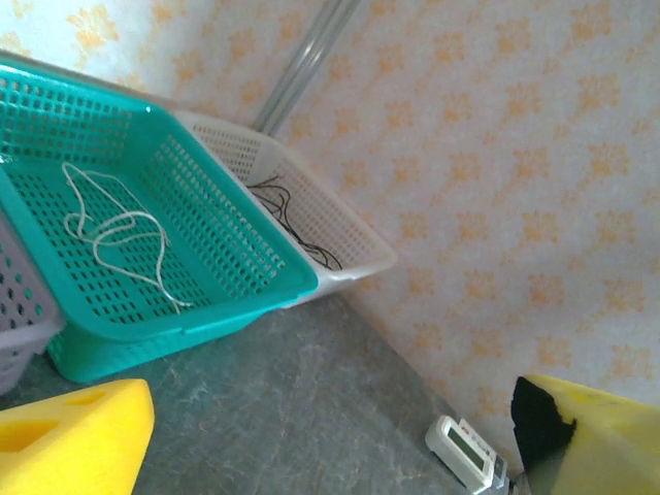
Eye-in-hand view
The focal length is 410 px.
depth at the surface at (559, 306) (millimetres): 595
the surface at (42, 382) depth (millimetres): 294
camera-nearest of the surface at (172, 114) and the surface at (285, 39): surface at (172, 114)
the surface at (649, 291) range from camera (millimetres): 544
